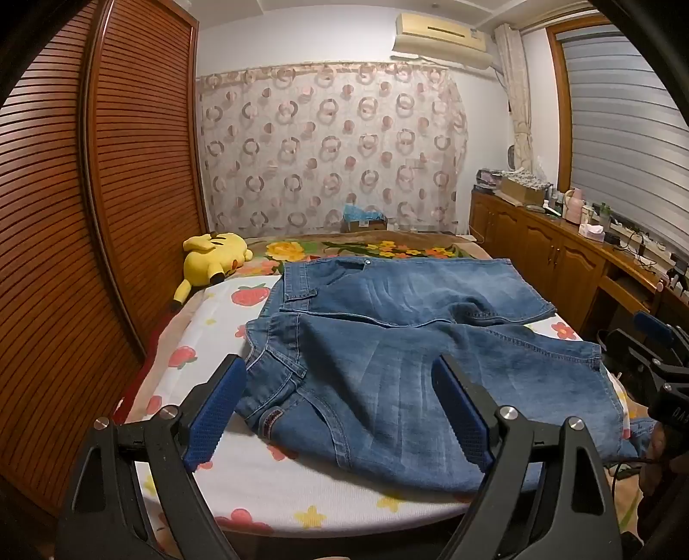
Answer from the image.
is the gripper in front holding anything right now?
no, its jaws are open and empty
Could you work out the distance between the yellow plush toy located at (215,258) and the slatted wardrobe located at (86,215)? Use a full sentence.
The straight-line distance between the yellow plush toy located at (215,258) and the slatted wardrobe located at (86,215) is 0.327 m.
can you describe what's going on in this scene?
it's a bedroom with a pair of blue jeans spread out on a bed, and black gripper arms with blue pads reach in from the bottom of the view. a yellow plush toy sits by the brown slatted doors on the left. on the right there's a wooden cabinet with a cluttered top under a window.
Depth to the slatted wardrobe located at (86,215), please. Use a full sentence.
Seen from the camera, the slatted wardrobe located at (86,215) lies at a depth of 0.373 m.
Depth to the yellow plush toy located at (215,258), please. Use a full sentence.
The yellow plush toy located at (215,258) sits 0.670 m from the camera.
